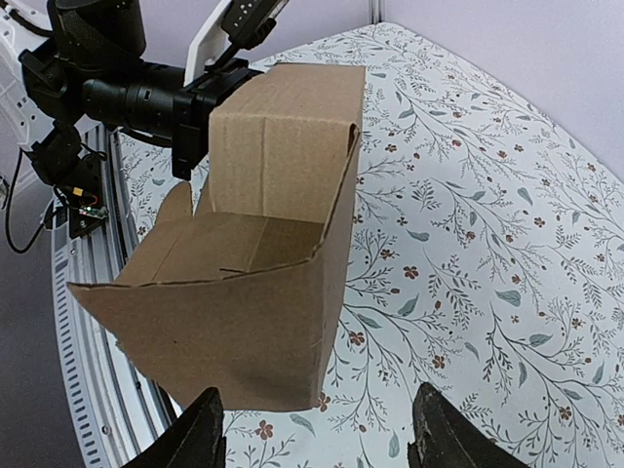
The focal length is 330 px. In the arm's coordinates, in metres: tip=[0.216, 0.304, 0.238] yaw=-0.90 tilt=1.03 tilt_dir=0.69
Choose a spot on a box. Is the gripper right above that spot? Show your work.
Box: pixel (226, 299)
Spot straight below the gripper: (329, 421)
Offset right in the image ≈ -0.018 m
Offset up in the image ≈ 0.019 m
Image right, in the arm's axes = (cos(yaw), sin(yaw)) = (cos(-0.90), sin(-0.90)) = (0.622, -0.783)
Image up, in the arm's axes = (-sin(yaw), cos(yaw)) = (0.783, 0.622)
Move = offset right × image right + offset up × image up = -0.018 × (0.622, -0.783) + 0.019 × (0.783, 0.622) = (0.004, 0.026) m
Goal = tip + move = (0.216, 0.304) + (0.004, 0.026) = (0.220, 0.330) m
Distance to move = √(0.004² + 0.026²) = 0.026 m
Lined up (within 0.02 m)? 0.026 ≥ 0.02, so no
